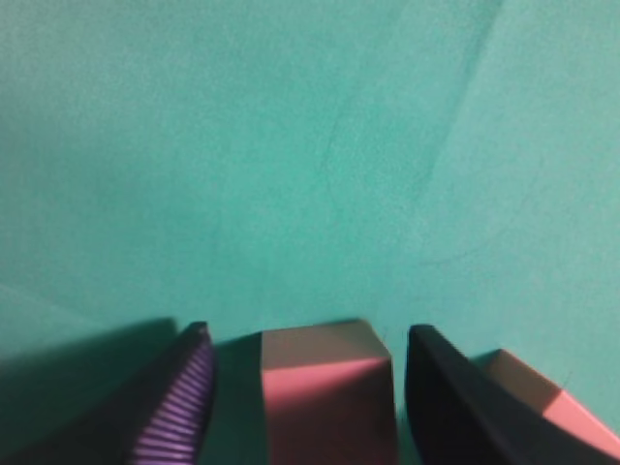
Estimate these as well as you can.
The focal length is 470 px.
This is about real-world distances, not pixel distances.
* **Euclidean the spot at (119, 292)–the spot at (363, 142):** 7.8 cm
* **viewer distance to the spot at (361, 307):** 13.6 cm
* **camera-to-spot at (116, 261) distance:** 13.0 cm
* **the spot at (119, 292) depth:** 13.1 cm
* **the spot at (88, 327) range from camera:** 13.1 cm
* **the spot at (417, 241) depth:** 13.5 cm
